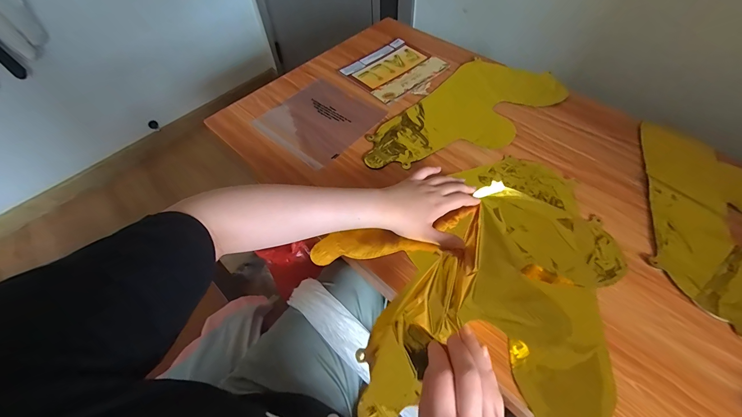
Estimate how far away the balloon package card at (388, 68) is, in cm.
69.6
